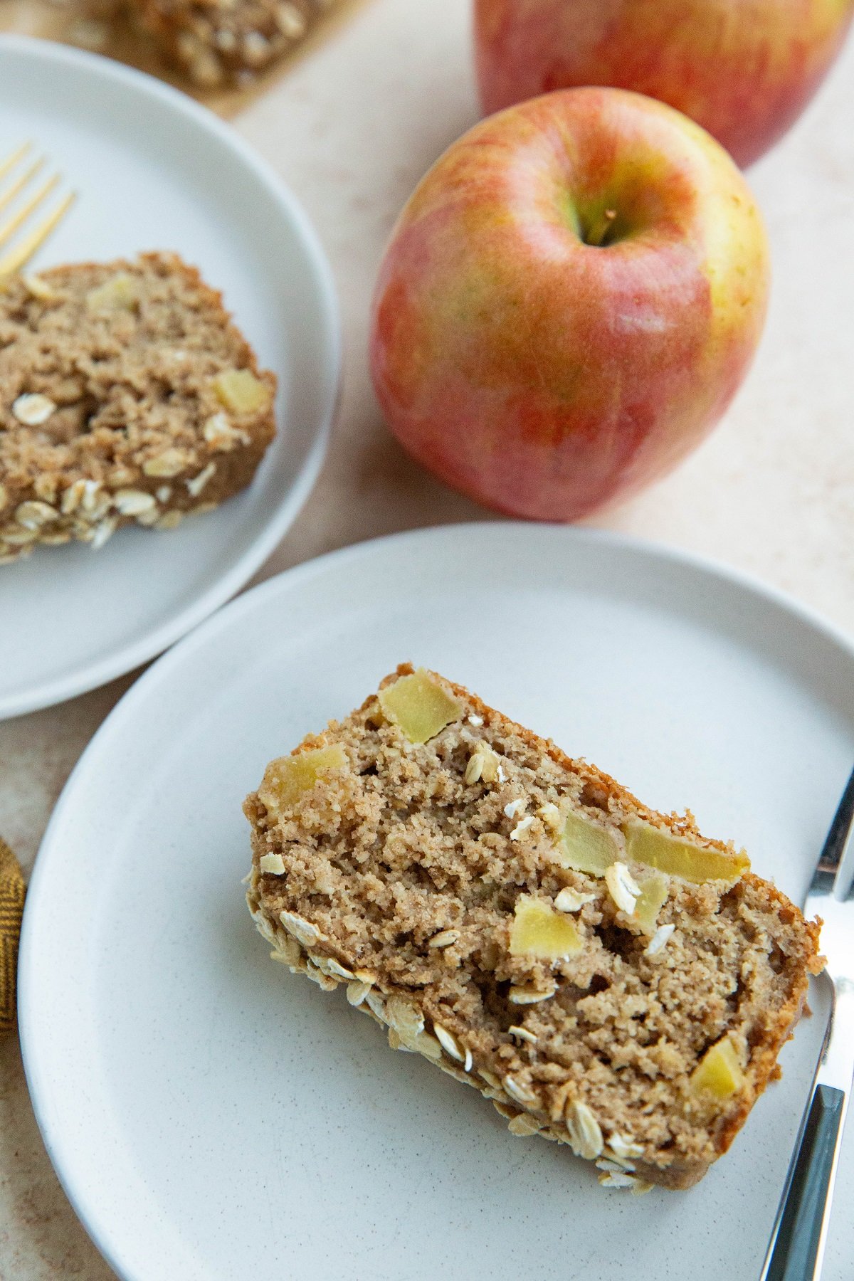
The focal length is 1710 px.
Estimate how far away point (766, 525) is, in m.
0.369
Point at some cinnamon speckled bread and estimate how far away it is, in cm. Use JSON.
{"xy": [531, 926], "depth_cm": 28.7}
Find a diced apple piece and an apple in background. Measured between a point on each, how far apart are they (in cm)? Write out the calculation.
Diced apple piece: pixel (682, 856), depth ≈ 29.7 cm
Apple in background: pixel (570, 304), depth ≈ 30.7 cm
Offset across the image ≈ 9.9 cm
Depth offset = 30.7 - 29.7 = 1.0 cm
Total distance = sqrt(offset across the image^2 + depth offset^2) = sqrt(9.9^2 + 1.0^2) = 10.0 cm
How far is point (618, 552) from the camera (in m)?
0.343
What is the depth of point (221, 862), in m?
0.319
